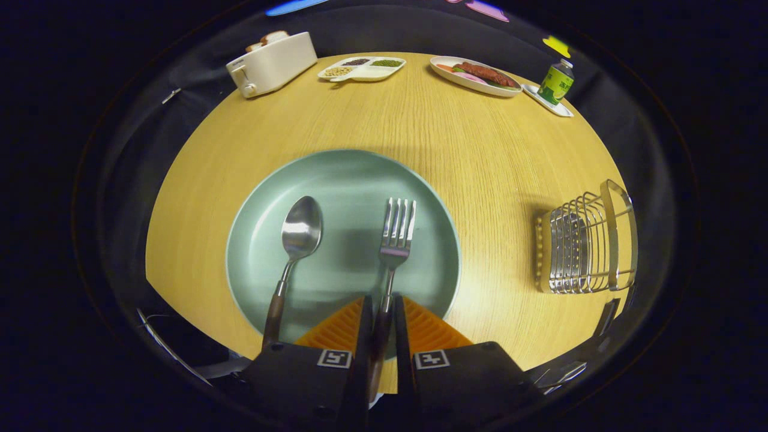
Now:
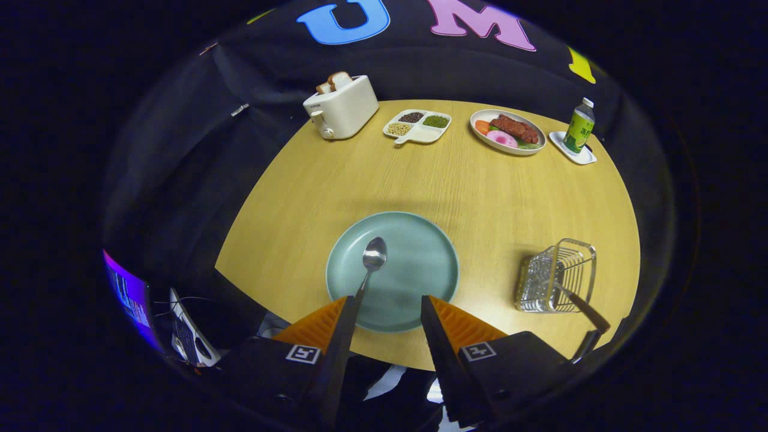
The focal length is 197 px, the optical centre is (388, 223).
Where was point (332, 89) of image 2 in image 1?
[263, 45]
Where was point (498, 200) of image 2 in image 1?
[483, 137]
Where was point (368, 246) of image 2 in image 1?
[290, 214]
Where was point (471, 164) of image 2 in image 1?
[436, 99]
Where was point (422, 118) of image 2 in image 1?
[368, 62]
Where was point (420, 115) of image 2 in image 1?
[366, 60]
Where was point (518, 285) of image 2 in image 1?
[537, 256]
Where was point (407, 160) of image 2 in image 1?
[347, 98]
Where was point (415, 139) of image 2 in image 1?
[359, 77]
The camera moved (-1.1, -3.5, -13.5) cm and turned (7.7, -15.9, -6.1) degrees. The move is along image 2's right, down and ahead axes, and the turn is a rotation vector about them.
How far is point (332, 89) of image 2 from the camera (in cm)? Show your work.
Match in image 1: (263, 45)
Lens distortion: too large to triangulate
Depth by eye ≈ 39.9 cm
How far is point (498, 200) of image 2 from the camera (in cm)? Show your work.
Match in image 1: (483, 137)
Lens distortion: too large to triangulate
Depth by eye ≈ 31.6 cm
